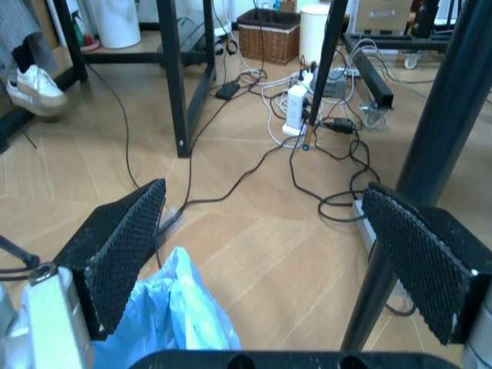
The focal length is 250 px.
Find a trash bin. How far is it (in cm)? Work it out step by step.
Position in the image: (117, 18)
Opposite edges: (98, 25), (137, 19)
Span in the image = √((137 − 98)² + (25 − 19)²) = 39 px
Actual span ≈ 31.1 cm
Distance from the camera = focal length × actual span ÷ span in the image = 250 × 31.1 ÷ 39 = 199.4 cm
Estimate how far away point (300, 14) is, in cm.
187.1
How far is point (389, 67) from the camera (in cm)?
176.8
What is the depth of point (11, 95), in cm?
115.6
